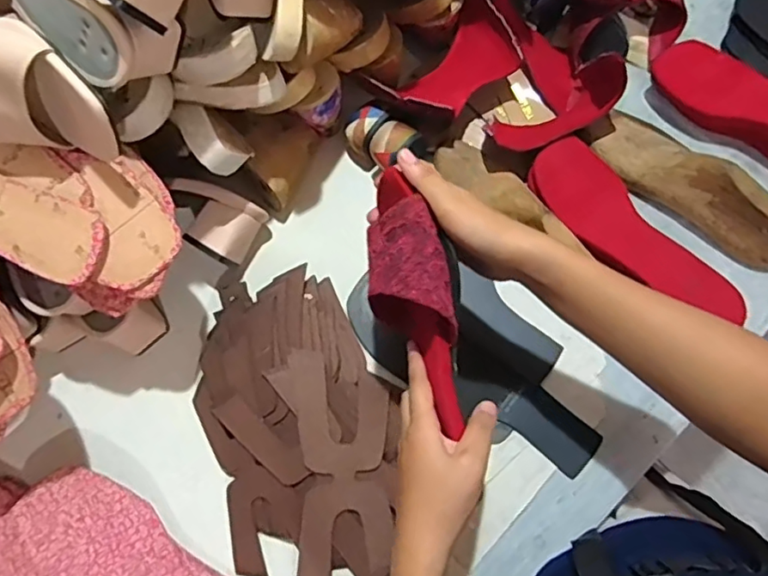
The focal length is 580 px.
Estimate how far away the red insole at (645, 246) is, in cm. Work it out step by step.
Opposite edges: (549, 145), (739, 325)
True size: about 25.3 cm
Size in the image = sqrt((739 - 549)^2 + (325 - 145)^2) = 262 px
Depth = focal length * true size / size in the image = 580 * 25.3 / 262 = 56.0 cm
